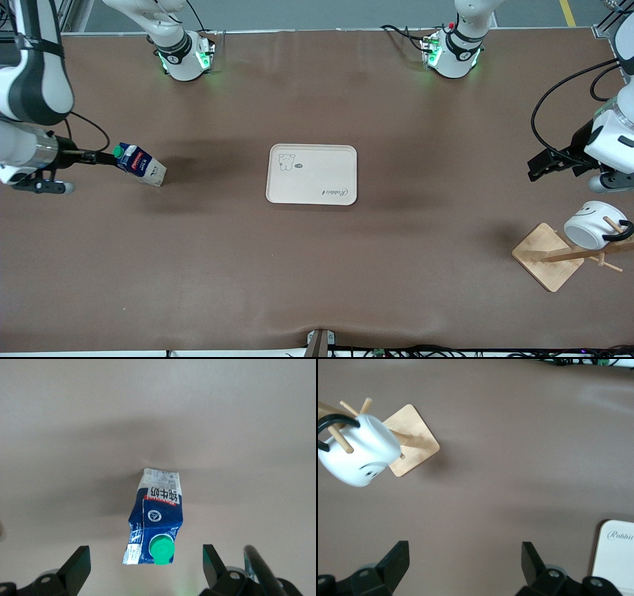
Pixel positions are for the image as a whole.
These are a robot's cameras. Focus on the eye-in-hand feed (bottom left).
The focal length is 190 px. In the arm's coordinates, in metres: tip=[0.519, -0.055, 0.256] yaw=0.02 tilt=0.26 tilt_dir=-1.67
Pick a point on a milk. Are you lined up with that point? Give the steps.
Milk: at (155, 517)
Where the gripper would land: (156, 461)
Gap right in the picture ≈ 0.005 m
Gap up in the picture ≈ -0.017 m
Picture right, in the arm's axes = (cos(yaw), sin(yaw)) = (cos(0.02), sin(0.02)) = (1.000, 0.020)
Picture up, in the arm's axes = (-sin(yaw), cos(yaw)) = (-0.020, 1.000)
Move = gap right · picture right + gap up · picture up = 0.005 · (1.000, 0.020) + (-0.017) · (-0.020, 1.000) = (0.005, -0.017) m
Target = tip + move = (0.519, -0.055) + (0.005, -0.017) = (0.524, -0.072) m
Length of the move = √(0.005² + (-0.017)²) = 0.018 m
Lined up (within 0.02 m)? 0.018 < 0.02, so yes
